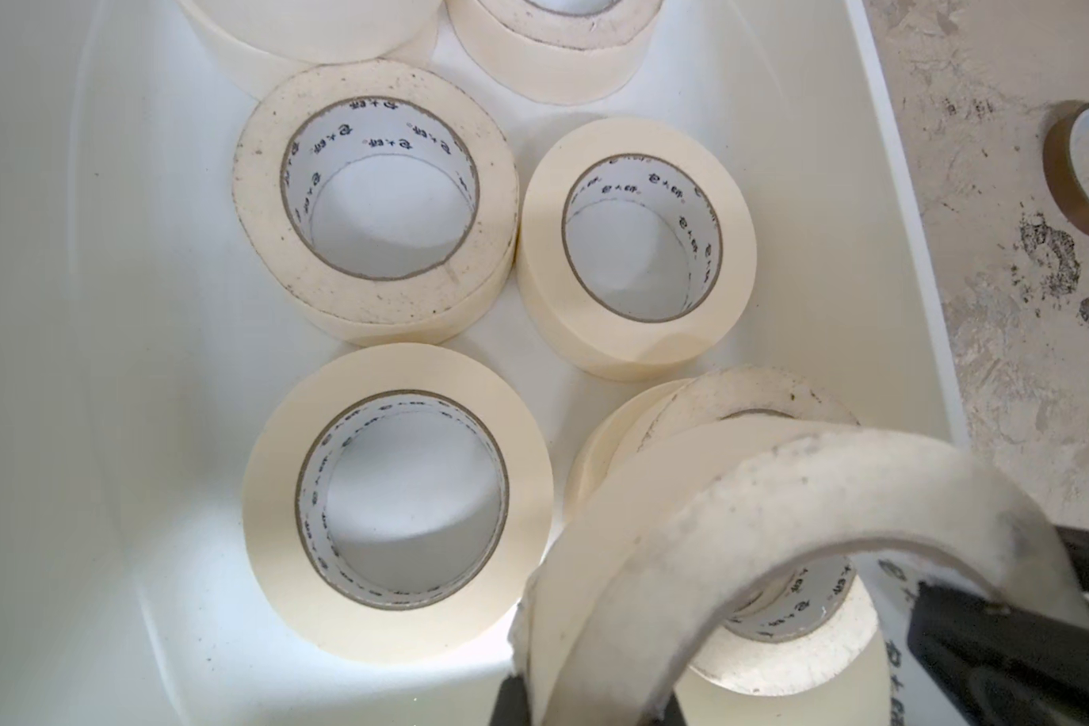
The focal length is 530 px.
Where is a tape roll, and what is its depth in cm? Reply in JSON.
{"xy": [389, 573], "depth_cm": 23.6}
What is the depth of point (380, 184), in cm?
26.6
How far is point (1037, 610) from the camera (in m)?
0.09
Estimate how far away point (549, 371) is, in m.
0.27
